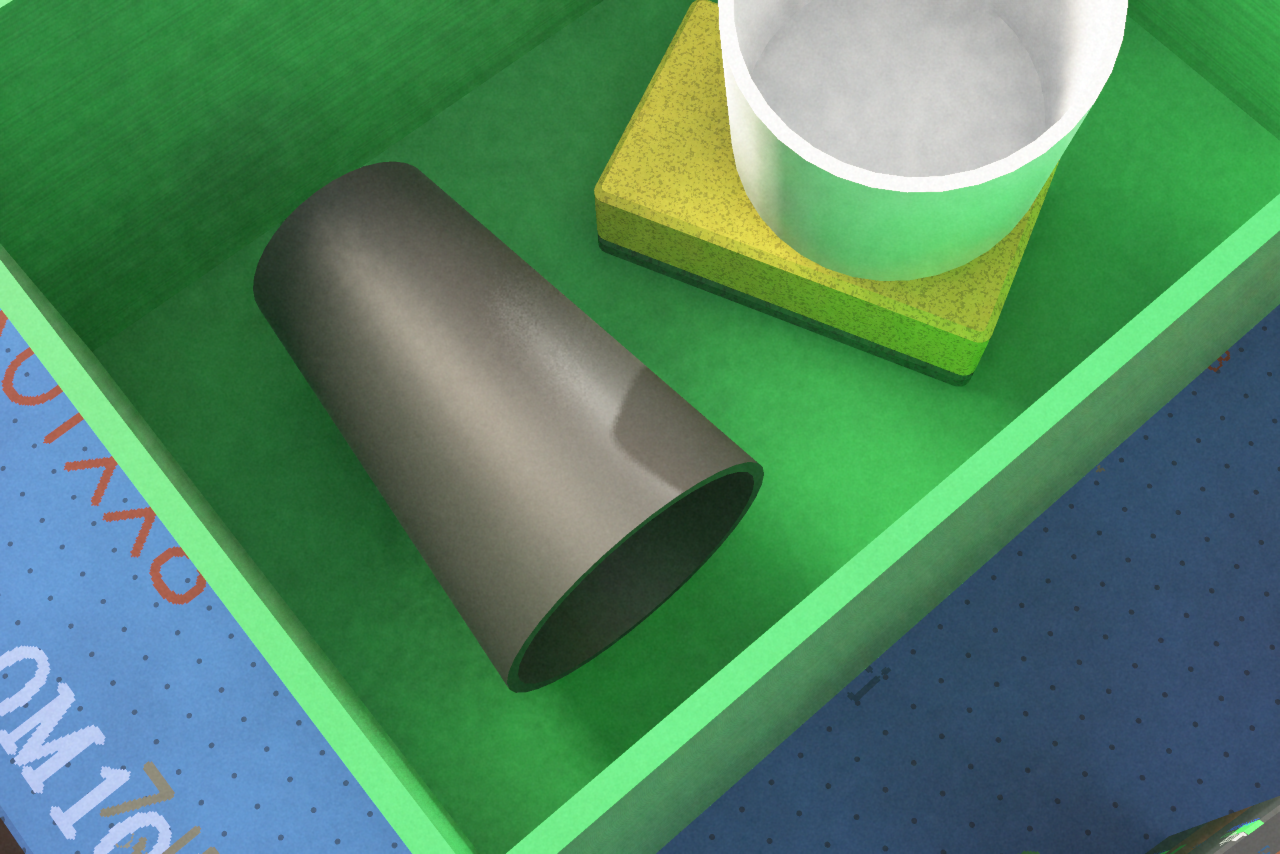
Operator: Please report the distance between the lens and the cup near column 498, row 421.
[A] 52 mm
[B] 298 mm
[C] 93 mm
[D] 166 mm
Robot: B
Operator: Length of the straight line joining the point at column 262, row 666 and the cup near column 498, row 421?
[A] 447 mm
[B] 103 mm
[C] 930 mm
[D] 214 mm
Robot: B
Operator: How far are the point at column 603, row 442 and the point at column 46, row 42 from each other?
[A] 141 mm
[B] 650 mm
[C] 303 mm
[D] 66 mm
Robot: A
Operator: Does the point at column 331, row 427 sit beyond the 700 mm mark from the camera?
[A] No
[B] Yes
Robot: A
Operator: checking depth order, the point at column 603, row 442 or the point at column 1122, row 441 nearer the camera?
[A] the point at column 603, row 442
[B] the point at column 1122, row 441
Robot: A
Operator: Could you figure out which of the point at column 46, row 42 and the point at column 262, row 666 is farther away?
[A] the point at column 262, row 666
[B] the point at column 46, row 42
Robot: A
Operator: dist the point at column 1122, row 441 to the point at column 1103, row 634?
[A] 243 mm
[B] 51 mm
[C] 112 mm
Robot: B
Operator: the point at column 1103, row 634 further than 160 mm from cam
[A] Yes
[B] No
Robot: A
